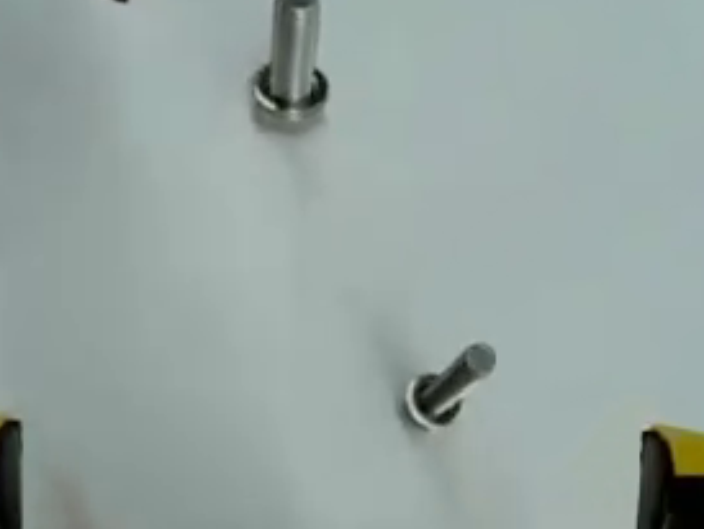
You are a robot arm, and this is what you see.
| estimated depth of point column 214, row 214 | 8.8 inches |
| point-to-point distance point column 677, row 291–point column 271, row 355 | 7.8 inches |
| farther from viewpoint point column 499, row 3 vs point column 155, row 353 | point column 499, row 3 |
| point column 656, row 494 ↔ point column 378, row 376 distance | 5.0 inches |
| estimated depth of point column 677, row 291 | 9.5 inches |
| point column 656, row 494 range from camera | 3.4 inches |
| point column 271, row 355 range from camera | 7.9 inches |
